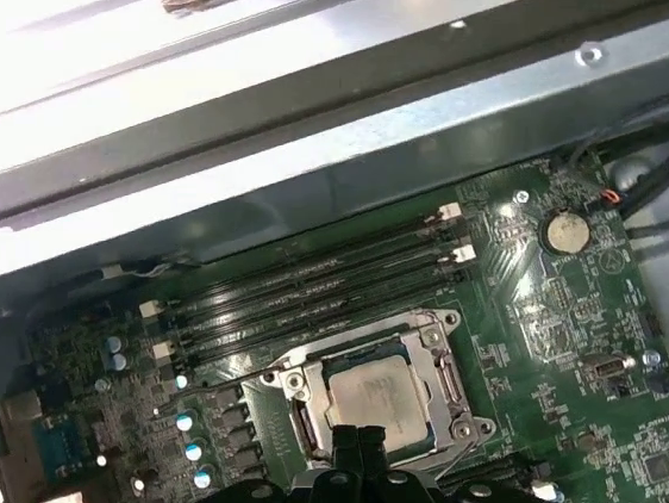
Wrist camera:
> For this image, determine the depth of the spot at pixel (47, 206).
a. 3.5 inches
b. 5.1 inches
c. 2.3 inches
a
> Of the two, the spot at pixel (27, 196) and the spot at pixel (191, 476), which one is farther back?
a. the spot at pixel (191, 476)
b. the spot at pixel (27, 196)
a
> Does the spot at pixel (275, 496) fall at a range of less than 2.4 inches from the camera?
a. No
b. Yes
a
> What's farther from the viewpoint: the spot at pixel (501, 134) or the spot at pixel (462, 442)?
a. the spot at pixel (501, 134)
b. the spot at pixel (462, 442)
b
> Tell me how far into the scene the spot at pixel (441, 292) sits, measured from the camera.
a. 9.2 inches
b. 37.4 inches
c. 18.5 inches
a
> How much distance lies between the spot at pixel (462, 442) and the spot at pixel (27, 196), point to point?
a. 8.2 inches
b. 11.5 inches
a
